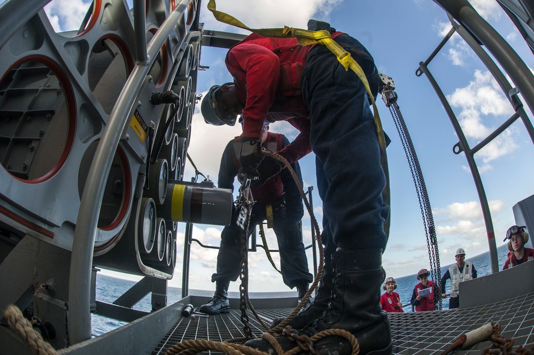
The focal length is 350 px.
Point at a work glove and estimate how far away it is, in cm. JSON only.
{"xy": [250, 155], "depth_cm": 174.3}
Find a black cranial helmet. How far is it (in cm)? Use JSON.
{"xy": [214, 109], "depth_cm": 228.0}
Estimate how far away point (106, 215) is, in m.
1.71
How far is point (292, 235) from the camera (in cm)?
286.8
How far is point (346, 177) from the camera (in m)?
1.28
